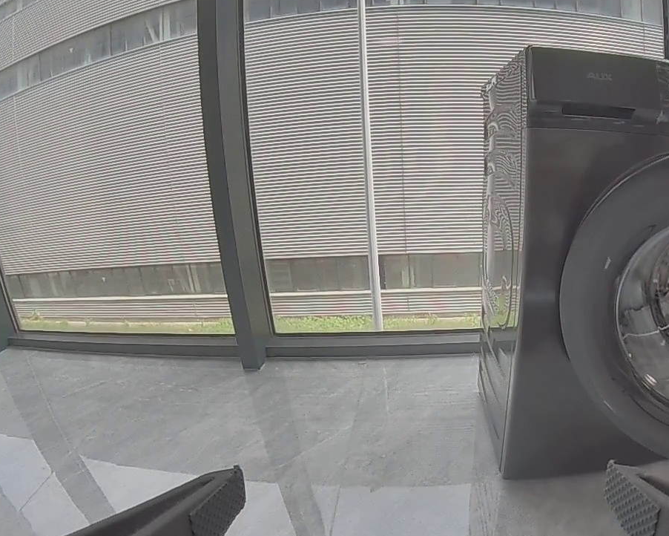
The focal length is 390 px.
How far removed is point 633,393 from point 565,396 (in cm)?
13.7

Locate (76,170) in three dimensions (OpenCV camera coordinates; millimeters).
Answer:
(-1038, -384, 1417)

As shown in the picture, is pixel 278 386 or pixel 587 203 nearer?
pixel 587 203

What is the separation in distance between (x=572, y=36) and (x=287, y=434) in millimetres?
1451

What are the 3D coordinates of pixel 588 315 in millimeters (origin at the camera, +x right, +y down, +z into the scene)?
(390, 73, 512)

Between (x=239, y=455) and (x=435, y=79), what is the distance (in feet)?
3.920

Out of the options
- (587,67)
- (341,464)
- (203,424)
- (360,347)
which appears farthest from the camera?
(360,347)

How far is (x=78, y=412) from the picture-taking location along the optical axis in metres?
1.154

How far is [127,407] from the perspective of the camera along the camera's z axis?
1.169 meters

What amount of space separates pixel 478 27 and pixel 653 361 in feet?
3.424

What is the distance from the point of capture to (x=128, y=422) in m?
1.090

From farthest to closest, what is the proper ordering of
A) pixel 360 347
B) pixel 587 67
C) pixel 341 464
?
1. pixel 360 347
2. pixel 341 464
3. pixel 587 67

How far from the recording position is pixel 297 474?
84.0 cm

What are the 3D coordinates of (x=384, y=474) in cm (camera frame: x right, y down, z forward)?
(10.0, 46.6, 80.3)

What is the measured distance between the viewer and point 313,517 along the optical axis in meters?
0.714

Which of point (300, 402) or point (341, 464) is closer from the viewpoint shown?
point (341, 464)

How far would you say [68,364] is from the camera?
4.920ft

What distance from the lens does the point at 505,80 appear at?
586 mm

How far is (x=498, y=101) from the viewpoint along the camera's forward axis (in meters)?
0.654

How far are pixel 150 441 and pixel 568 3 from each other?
5.904 feet

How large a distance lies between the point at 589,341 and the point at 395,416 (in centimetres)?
60.6

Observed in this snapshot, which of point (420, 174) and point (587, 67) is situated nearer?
point (587, 67)

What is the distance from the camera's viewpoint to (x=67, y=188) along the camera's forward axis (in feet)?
4.760
